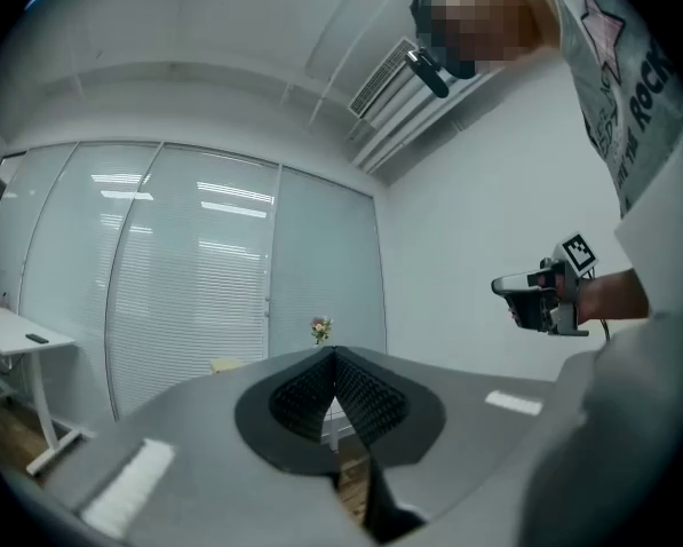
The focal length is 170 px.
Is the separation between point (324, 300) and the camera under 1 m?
no
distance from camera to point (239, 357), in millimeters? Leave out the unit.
958
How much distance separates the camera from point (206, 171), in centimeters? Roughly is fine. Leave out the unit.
102
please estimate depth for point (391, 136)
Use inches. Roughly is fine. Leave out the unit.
64
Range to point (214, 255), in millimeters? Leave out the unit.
986
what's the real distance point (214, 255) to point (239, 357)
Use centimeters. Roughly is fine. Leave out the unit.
69
